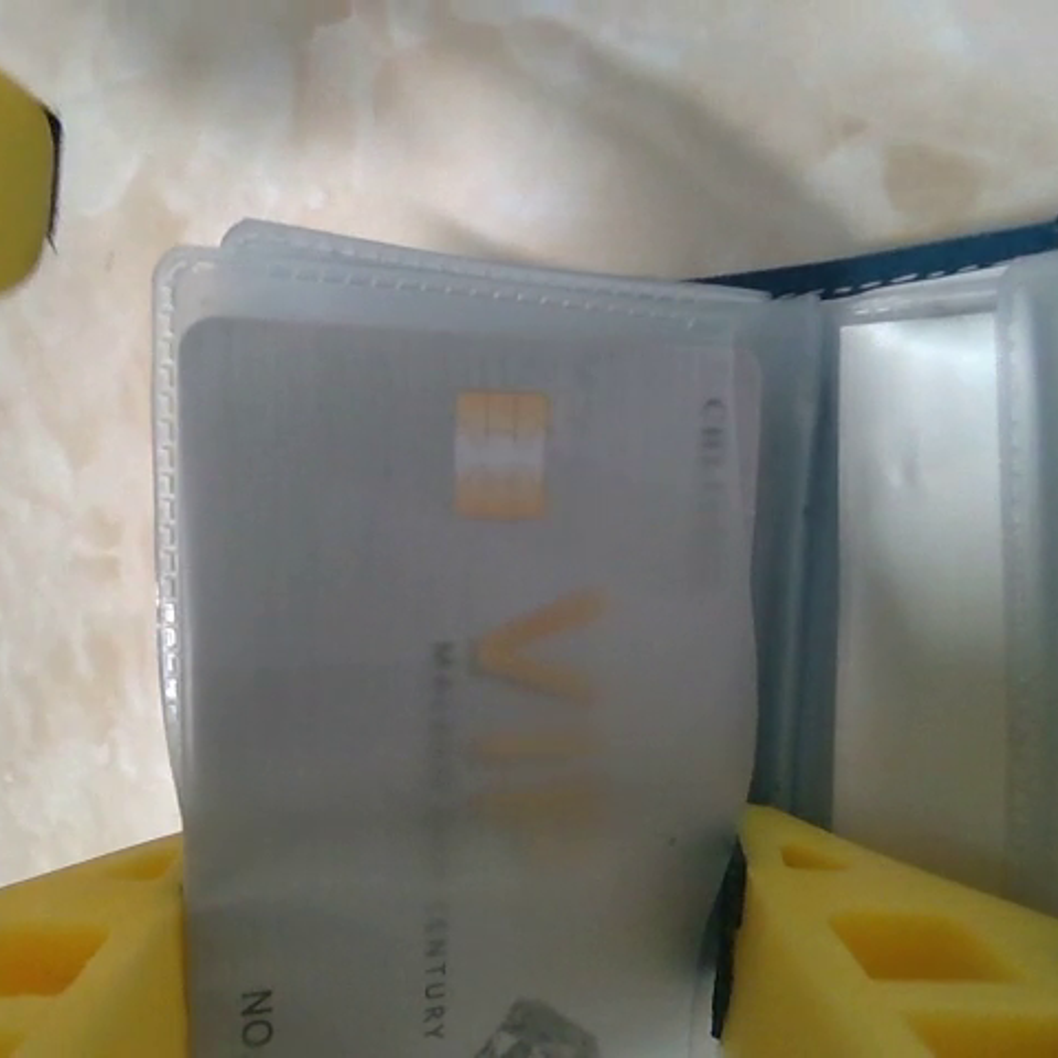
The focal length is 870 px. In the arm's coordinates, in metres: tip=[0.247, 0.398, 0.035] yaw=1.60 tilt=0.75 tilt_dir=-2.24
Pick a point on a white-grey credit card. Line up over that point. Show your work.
White-grey credit card: pixel (466, 554)
Spot straight below the gripper: (471, 866)
Error right in the image ~ 0.011 m
Error up in the image ~ 0.034 m
Image right, in the arm's axes = (cos(yaw), sin(yaw)) = (cos(1.60), sin(1.60)) = (-0.029, 1.000)
Image up, in the arm's axes = (-sin(yaw), cos(yaw)) = (-1.000, -0.029)
Move = error right * image right + error up * image up = 0.011 * (-0.029, 1.000) + 0.034 * (-1.000, -0.029) = (-0.034, 0.010) m
Target = tip + move = (0.247, 0.398) + (-0.034, 0.010) = (0.213, 0.408) m
Length of the move = sqrt((-0.034)**2 + 0.010**2) = 0.035 m
Lined up before the move (within 0.02 m)? 0.035 >= 0.02, so no
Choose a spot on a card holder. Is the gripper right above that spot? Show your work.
Card holder: pixel (929, 554)
Spot straight below the gripper: (471, 866)
Error right in the image ~ 0.042 m
Error up in the image ~ 0.033 m
Image right, in the arm's axes = (cos(yaw), sin(yaw)) = (cos(1.60), sin(1.60)) = (-0.029, 1.000)
Image up, in the arm's axes = (-sin(yaw), cos(yaw)) = (-1.000, -0.029)
Move = error right * image right + error up * image up = 0.042 * (-0.029, 1.000) + 0.033 * (-1.000, -0.029) = (-0.034, 0.041) m
Target = tip + move = (0.247, 0.398) + (-0.034, 0.041) = (0.213, 0.439) m
Length of the move = sqrt((-0.034)**2 + 0.041**2) = 0.053 m
Lined up (within 0.02 m)? 0.053 >= 0.02, so no
